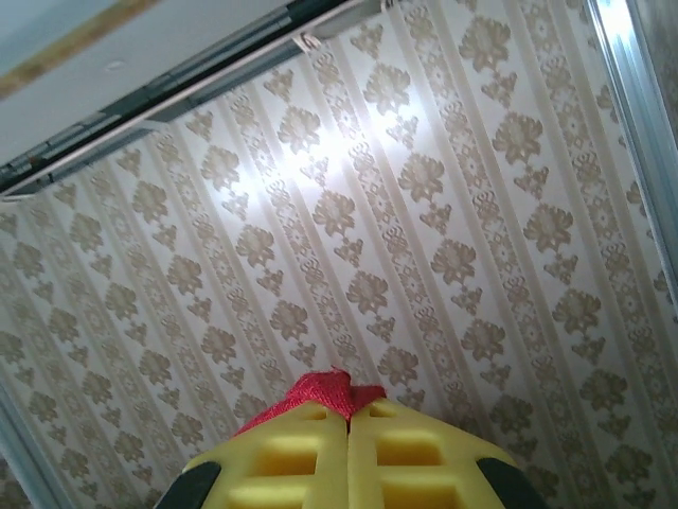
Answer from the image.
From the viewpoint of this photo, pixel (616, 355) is 612 millimetres away.
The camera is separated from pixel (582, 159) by 562 millimetres.
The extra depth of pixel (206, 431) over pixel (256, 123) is 141 millimetres.
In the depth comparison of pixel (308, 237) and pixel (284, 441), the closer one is pixel (284, 441).
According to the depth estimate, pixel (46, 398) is 814 millimetres from the camera.
